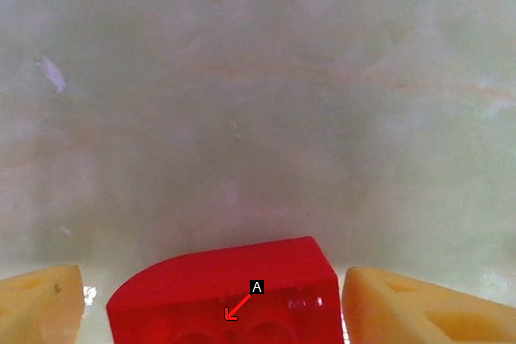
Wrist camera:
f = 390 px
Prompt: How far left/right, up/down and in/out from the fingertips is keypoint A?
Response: Right: 3 mm, down: 1 mm and back: 15 mm.

